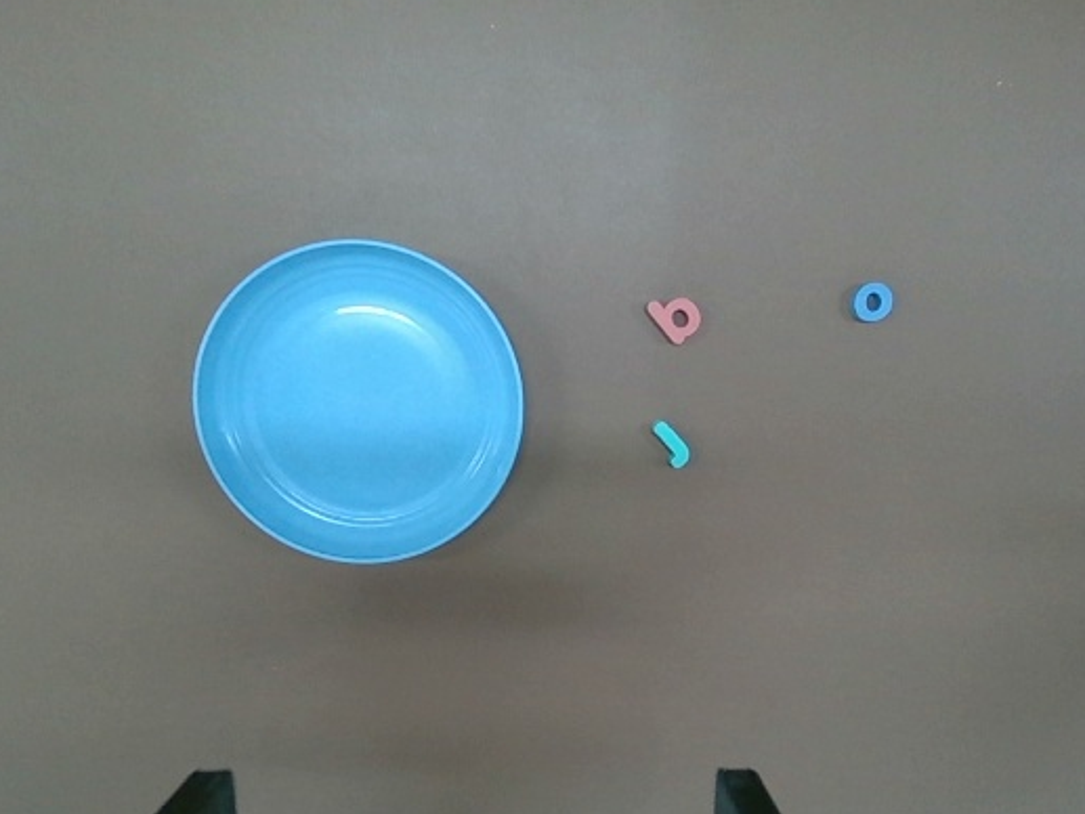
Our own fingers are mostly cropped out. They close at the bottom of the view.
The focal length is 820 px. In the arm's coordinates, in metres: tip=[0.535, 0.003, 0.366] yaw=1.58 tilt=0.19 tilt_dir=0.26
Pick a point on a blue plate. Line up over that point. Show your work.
Blue plate: pixel (362, 384)
Where the gripper would land: (485, 426)
Gap right in the picture ≈ -0.076 m
Gap up in the picture ≈ 0.028 m
Picture right, in the arm's axes = (cos(yaw), sin(yaw)) = (cos(1.58), sin(1.58)) = (-0.009, 1.000)
Picture up, in the arm's axes = (-sin(yaw), cos(yaw)) = (-1.000, -0.009)
Move = gap right · picture right + gap up · picture up = -0.076 · (-0.009, 1.000) + 0.028 · (-1.000, -0.009) = (-0.027, -0.076) m
Target = tip + move = (0.535, 0.003) + (-0.027, -0.076) = (0.508, -0.073) m
Length of the move = √((-0.027)² + (-0.076)²) = 0.081 m
Lined up already (within 0.02 m)? 0.081 ≥ 0.02, so no
